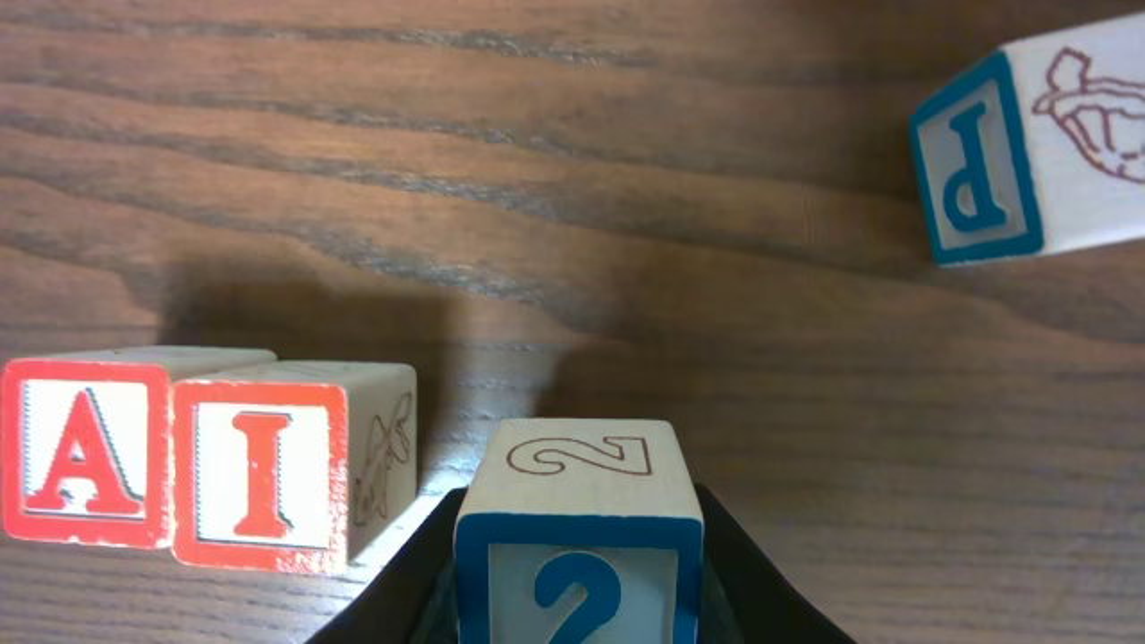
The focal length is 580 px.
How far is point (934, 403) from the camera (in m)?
0.11
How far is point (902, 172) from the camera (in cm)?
10.8
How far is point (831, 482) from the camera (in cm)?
11.0
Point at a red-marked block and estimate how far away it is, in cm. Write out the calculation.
Location: (296, 430)
Opposite edges: (176, 467), (414, 467)
Size in the image = 414 − 176 = 238 px
True size ≈ 3.9 cm
Distance = focal length × true size ÷ size in the image = 580 × 3.9 ÷ 238 = 9.5 cm
